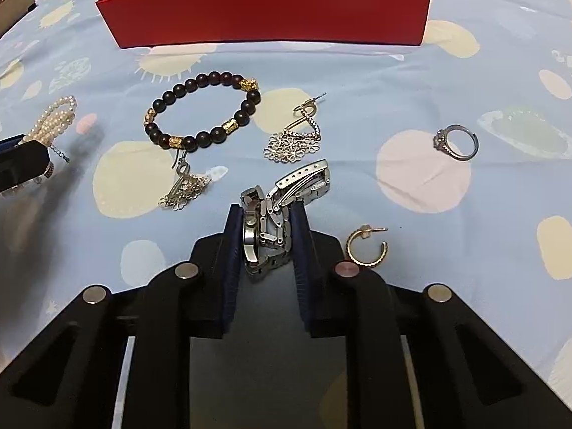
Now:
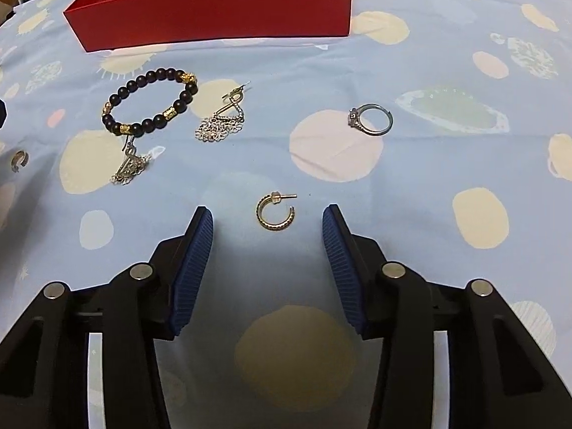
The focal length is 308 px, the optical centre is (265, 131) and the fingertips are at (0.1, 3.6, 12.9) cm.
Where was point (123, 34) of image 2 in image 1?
[163, 30]
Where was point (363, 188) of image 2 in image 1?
[453, 219]
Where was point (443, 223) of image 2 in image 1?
[527, 255]
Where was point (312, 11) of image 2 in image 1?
[386, 16]
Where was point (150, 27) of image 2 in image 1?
[195, 24]
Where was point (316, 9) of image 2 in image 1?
[390, 13]
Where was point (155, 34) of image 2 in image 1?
[201, 32]
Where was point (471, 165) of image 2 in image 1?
[548, 192]
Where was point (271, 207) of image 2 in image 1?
[360, 242]
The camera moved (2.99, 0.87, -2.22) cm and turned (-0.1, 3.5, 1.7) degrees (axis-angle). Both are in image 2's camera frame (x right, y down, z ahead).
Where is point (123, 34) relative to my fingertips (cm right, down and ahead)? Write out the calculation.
In image 1: (163, 30)
Lens distortion: too large to triangulate
Depth ≈ 22.9 cm
Right of the camera ≈ -11.9 cm
Down from the camera ≈ -8.2 cm
Offset = (right, down, depth) − fingertips = (-11.9, -8.2, 22.9) − (0.1, 3.6, 12.9) = (-12.0, -11.8, 10.0) cm
Between the fingers? no
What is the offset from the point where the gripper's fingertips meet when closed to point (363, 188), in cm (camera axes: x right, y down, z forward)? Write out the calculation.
In image 1: (453, 219)
Lens distortion: too large to triangulate
Depth ≈ 13.7 cm
Right of the camera ≈ 4.6 cm
Down from the camera ≈ 2.6 cm
Offset = (right, down, depth) − fingertips = (4.6, 2.6, 13.7) − (0.1, 3.6, 12.9) = (4.5, -1.0, 0.8) cm
Between the fingers? maybe
